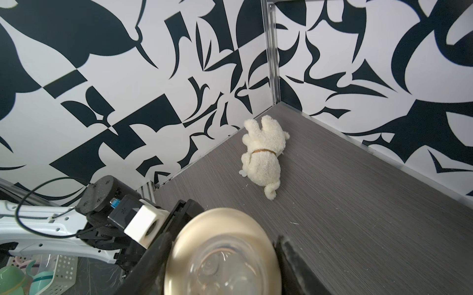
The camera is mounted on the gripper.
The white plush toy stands 12.2 cm high.
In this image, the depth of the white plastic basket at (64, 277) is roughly 53.8 cm.
